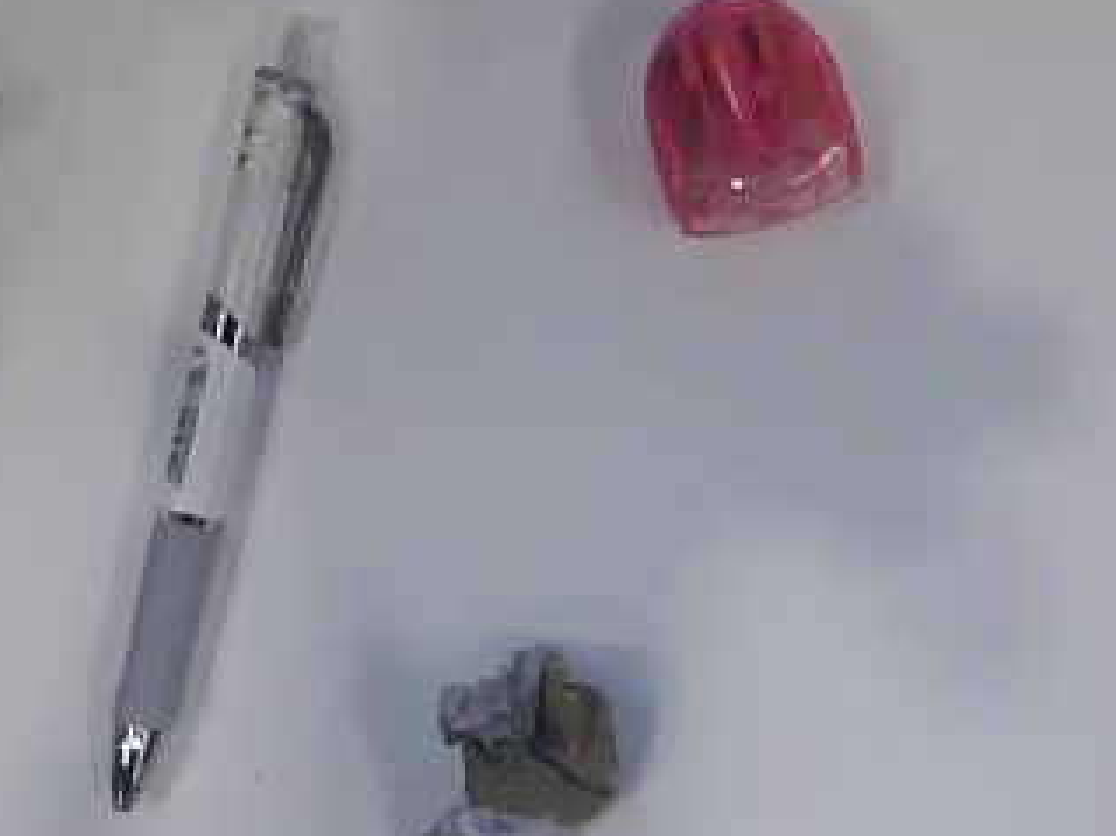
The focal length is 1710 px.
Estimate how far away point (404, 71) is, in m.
0.328
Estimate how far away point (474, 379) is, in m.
0.327
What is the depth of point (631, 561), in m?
0.327
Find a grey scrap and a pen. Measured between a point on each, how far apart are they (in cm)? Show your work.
Grey scrap: pixel (530, 725), depth ≈ 30.4 cm
Pen: pixel (281, 173), depth ≈ 31.9 cm
Gap in the image plane ≈ 11.2 cm
Depth gap = 31.9 − 30.4 = 1.5 cm
Total distance = √(gap in the image plane² + depth gap²) = √(11.2² + 1.5²) = 11.3 cm
